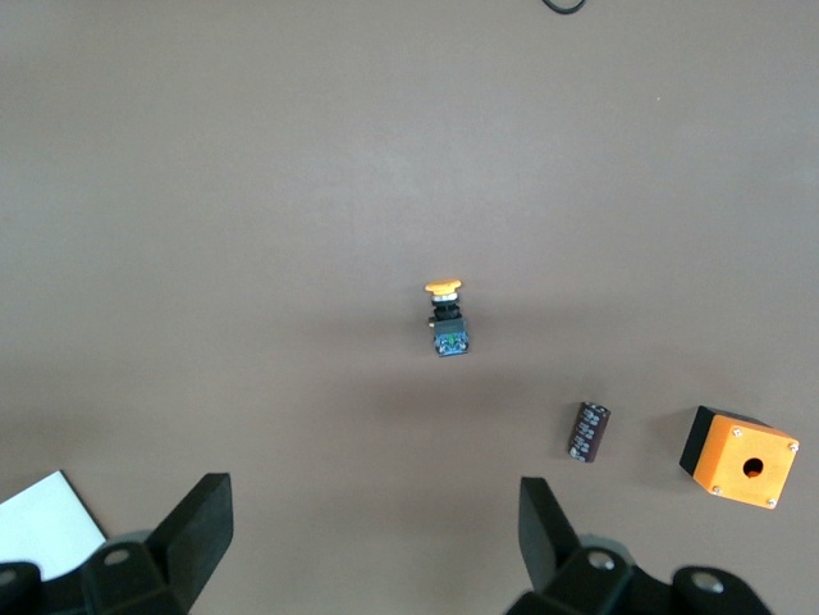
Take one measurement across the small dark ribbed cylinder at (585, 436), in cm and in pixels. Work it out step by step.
Physical size ≈ 6.5 cm
Edge pixels: (578, 460), (596, 405)
Size in pixels = √((596 − 578)² + (460 − 405)²) = 58 px
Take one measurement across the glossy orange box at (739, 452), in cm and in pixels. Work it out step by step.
Physical size ≈ 8.4 cm
Edge pixels: (725, 497), (750, 420)
Size in pixels = √((750 − 725)² + (497 − 420)²) = 81 px
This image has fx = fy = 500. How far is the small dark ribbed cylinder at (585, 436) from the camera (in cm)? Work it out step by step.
Distance from the camera = focal length × physical size / size in pixels = 500 × 6.5 / 58 = 56.0 cm
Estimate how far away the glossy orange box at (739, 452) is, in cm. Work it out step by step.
Distance from the camera = focal length × physical size / size in pixels = 500 × 8.4 / 81 = 51.9 cm
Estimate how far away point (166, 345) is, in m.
0.577
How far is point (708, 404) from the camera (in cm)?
55.8
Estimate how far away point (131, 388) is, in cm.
58.7
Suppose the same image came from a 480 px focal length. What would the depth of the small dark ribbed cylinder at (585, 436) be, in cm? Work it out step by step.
Distance from the camera = focal length × physical size / size in pixels = 480 × 6.5 / 58 = 53.8 cm
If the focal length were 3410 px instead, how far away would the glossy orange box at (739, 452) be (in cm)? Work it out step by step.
Distance from the camera = focal length × physical size / size in pixels = 3410 × 8.4 / 81 = 353.6 cm
